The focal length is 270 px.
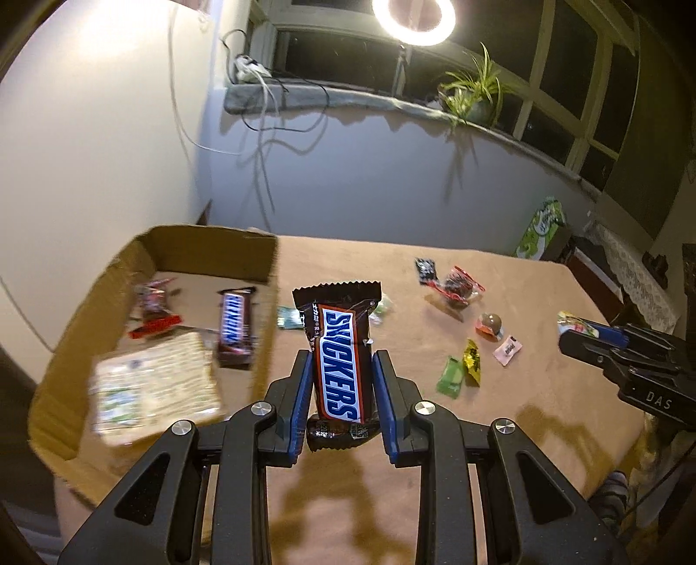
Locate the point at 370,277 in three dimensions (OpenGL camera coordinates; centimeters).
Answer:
(3.2, 1.3, -31.9)

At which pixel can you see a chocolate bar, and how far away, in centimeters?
[338, 348], 11.1 centimeters

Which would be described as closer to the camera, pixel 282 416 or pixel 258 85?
pixel 282 416

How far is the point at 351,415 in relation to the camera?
101 mm

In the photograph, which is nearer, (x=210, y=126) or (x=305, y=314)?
(x=305, y=314)

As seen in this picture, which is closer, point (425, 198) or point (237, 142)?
point (237, 142)

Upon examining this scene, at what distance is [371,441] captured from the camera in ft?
0.590

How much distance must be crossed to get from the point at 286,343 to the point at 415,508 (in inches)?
7.05

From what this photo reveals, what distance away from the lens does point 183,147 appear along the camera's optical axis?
418mm

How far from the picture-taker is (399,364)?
23.9cm

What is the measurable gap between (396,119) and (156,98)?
557 millimetres

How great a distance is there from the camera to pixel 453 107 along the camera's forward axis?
0.533m

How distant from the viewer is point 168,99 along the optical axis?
0.968 ft

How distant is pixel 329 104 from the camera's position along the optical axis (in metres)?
0.534

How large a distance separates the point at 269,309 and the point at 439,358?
171 millimetres

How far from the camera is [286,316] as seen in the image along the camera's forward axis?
0.829ft

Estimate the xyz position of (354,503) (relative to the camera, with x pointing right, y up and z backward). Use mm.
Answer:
(8, -151, -141)

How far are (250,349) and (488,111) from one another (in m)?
0.821
